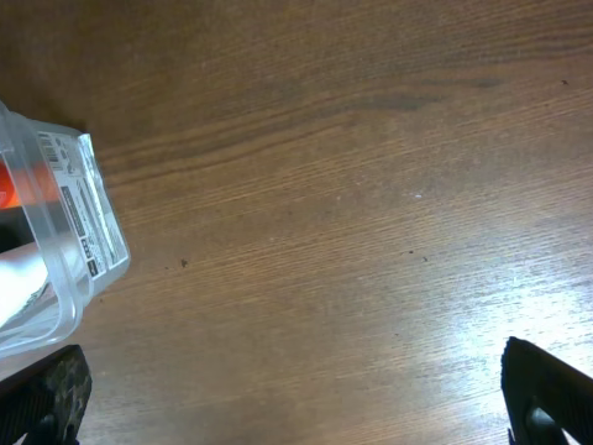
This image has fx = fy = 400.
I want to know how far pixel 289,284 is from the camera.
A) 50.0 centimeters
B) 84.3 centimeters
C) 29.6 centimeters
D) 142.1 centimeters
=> C
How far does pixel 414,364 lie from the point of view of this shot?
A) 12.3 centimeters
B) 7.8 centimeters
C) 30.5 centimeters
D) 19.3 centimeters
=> C
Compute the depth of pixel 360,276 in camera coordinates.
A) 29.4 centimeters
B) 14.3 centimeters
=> A
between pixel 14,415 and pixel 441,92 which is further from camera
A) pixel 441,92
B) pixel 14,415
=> A
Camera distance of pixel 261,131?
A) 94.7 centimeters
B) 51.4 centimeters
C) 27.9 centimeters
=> C
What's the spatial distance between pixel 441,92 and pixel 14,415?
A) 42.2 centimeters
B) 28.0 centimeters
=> B
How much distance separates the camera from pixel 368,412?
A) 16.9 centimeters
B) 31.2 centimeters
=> B
